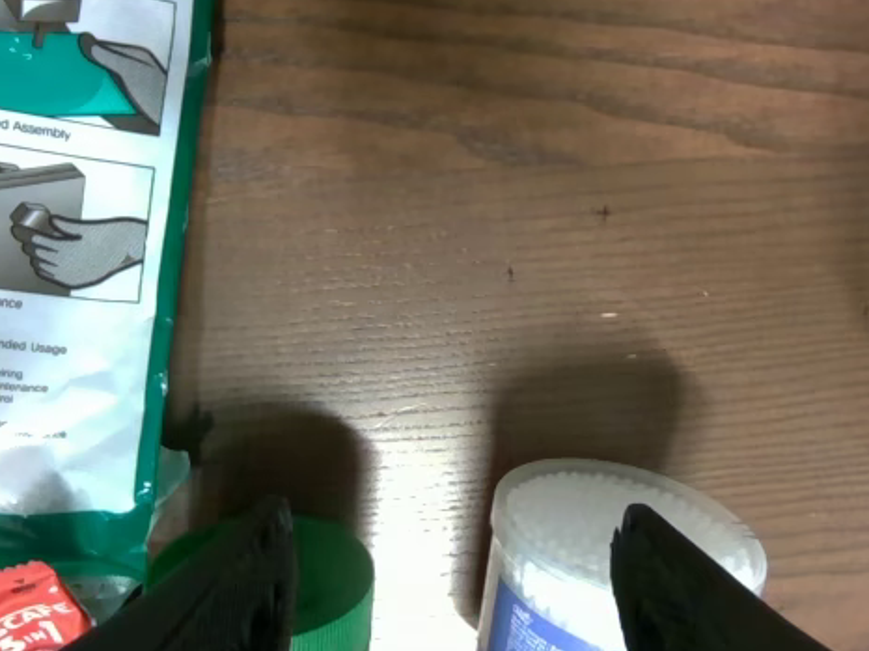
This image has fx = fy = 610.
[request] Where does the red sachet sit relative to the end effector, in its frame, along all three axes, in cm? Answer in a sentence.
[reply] The hand-frame displacement from the fingertips to the red sachet is 12.1 centimeters left, 6.9 centimeters down and 3.9 centimeters forward.
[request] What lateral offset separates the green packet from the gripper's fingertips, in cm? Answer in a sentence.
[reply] Measured left/right from the fingertips, the green packet sits 11.4 centimeters left.
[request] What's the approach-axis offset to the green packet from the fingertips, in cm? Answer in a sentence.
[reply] Looking down the gripper's axis, the fingertips are behind the green packet by 10.0 centimeters.
